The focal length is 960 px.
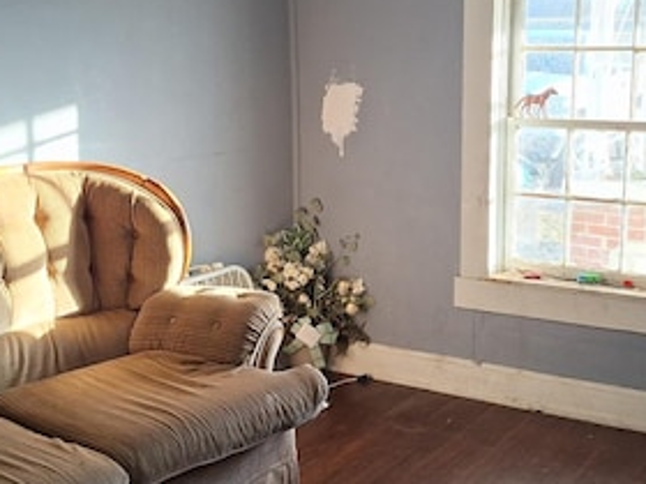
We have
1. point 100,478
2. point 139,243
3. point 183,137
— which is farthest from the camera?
point 183,137

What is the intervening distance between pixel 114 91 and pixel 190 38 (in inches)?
17.2

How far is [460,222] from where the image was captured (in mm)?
3818

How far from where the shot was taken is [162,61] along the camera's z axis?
356 centimetres

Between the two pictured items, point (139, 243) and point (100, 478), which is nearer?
point (100, 478)

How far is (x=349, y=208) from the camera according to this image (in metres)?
4.11

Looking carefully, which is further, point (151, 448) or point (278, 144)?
point (278, 144)

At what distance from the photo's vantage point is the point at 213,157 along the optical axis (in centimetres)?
382

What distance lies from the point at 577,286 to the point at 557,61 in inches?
33.9

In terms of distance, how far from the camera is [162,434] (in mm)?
2339

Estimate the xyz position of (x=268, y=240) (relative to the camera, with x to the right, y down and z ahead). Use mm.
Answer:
(-227, -5, 4085)

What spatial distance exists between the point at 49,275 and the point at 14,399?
0.46 m

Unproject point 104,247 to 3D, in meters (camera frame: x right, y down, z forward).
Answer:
(-0.68, 0.02, 3.05)

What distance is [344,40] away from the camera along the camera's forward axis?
3.99 meters

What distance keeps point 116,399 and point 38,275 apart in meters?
0.55

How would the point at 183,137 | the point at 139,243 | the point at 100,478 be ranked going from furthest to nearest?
the point at 183,137
the point at 139,243
the point at 100,478

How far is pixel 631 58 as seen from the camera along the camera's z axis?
11.2 feet

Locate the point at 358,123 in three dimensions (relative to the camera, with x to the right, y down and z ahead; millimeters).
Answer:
(153, -500, 4014)

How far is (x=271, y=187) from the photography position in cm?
412

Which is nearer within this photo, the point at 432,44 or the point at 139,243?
the point at 139,243

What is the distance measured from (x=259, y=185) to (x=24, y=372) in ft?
5.10

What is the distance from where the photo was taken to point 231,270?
12.3 ft

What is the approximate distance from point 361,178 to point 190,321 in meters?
1.41
